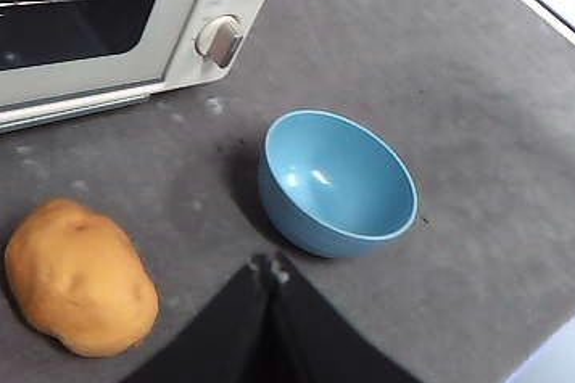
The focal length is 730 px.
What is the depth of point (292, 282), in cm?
11.6
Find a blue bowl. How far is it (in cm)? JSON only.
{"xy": [337, 189], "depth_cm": 56.1}
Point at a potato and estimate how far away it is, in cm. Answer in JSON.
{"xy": [82, 285], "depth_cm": 37.1}
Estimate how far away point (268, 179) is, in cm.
49.3
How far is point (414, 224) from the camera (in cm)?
59.5
